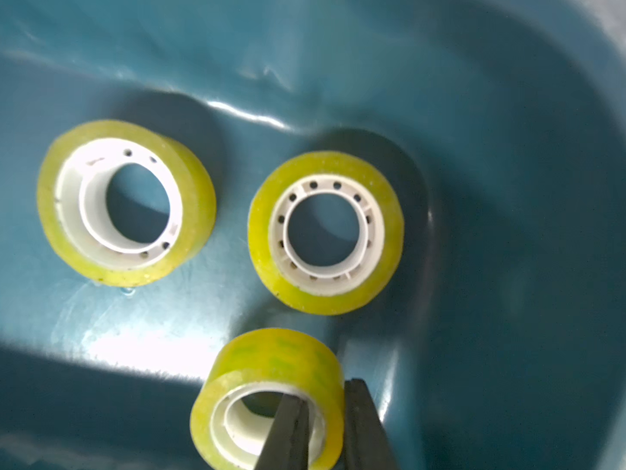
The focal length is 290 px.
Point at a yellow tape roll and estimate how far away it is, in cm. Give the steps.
Location: (99, 146)
Opposite edges: (93, 280), (153, 132)
Apparent size = sqrt((153 - 93)^2 + (280 - 132)^2) = 160 px
Physical size: about 4.6 cm
Distance = focal length * physical size / apparent size = 290 * 4.6 / 160 = 8.3 cm
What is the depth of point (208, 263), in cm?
10.5
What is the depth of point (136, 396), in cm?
11.2
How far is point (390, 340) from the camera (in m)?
0.112
